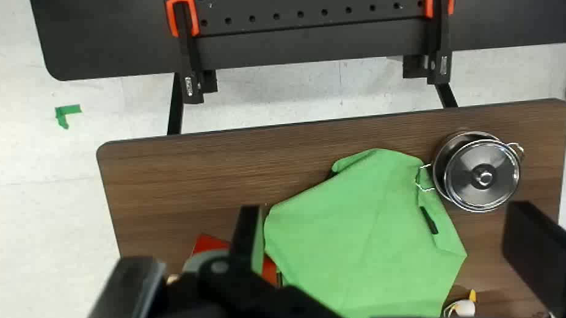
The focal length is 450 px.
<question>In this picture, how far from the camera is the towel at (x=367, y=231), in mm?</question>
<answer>634 millimeters.</answer>
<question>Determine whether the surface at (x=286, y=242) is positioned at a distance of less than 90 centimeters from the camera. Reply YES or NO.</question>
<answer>YES.</answer>
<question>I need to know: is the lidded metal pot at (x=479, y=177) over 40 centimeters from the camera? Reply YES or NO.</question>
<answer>YES.</answer>
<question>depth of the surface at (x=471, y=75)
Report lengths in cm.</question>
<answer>124.1 centimeters.</answer>
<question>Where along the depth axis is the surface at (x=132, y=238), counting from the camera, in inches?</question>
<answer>25.4 inches.</answer>
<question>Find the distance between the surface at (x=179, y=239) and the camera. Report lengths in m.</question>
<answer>0.643 meters.</answer>
